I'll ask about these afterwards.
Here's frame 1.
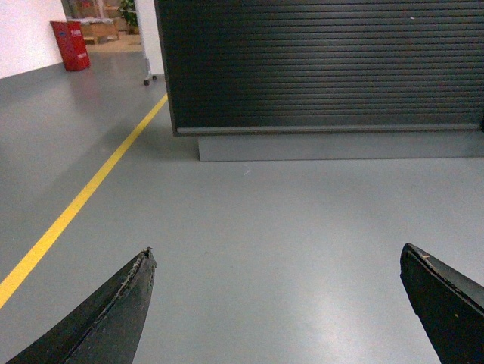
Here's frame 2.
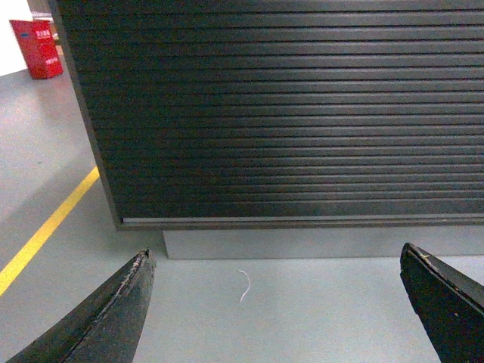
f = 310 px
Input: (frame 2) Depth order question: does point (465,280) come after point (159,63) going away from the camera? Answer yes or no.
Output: No.
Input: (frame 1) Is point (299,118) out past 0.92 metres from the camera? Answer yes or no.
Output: Yes.
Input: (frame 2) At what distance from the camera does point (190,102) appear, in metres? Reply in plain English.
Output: Depth: 0.59 metres.
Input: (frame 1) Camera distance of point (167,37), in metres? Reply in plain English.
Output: I'd say 1.14 metres.
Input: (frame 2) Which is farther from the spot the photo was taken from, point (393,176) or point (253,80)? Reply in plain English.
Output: Point (393,176) lies farther out.
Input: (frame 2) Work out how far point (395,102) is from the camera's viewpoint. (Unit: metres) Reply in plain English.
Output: I'd estimate 0.59 metres.
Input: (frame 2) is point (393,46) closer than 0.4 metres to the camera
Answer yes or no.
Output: No.
